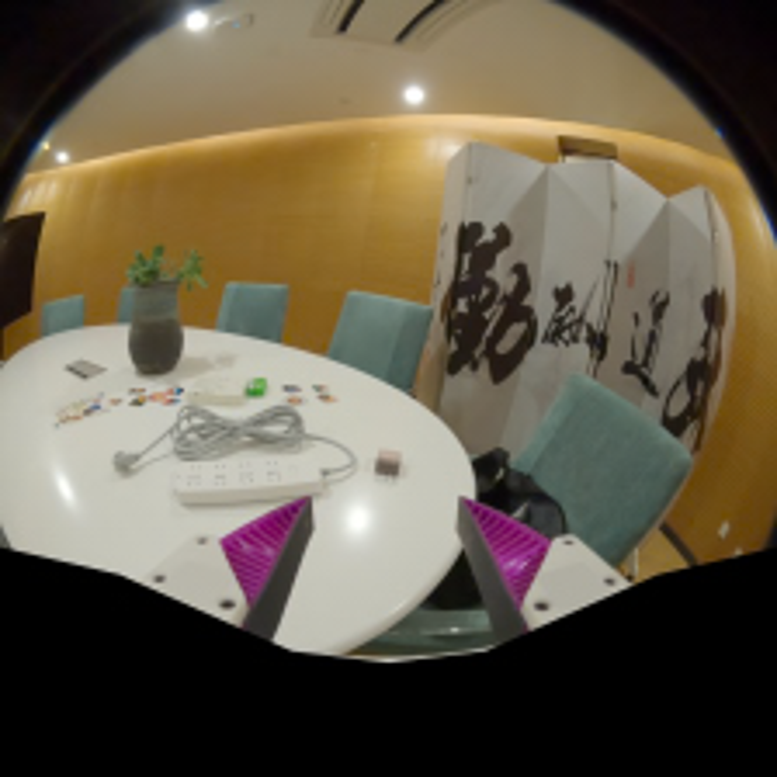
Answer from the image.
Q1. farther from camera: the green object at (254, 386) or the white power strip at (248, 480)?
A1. the green object

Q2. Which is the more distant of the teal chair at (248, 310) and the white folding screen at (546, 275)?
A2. the teal chair

